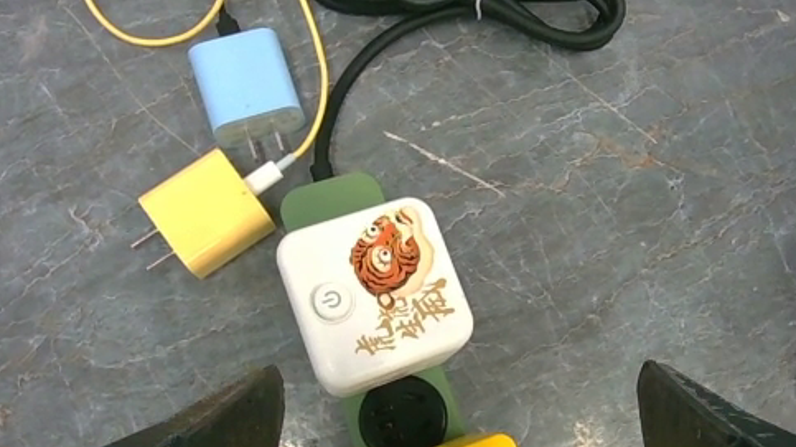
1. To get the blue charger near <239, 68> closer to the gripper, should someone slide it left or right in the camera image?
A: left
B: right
B
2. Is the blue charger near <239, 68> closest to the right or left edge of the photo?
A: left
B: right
A
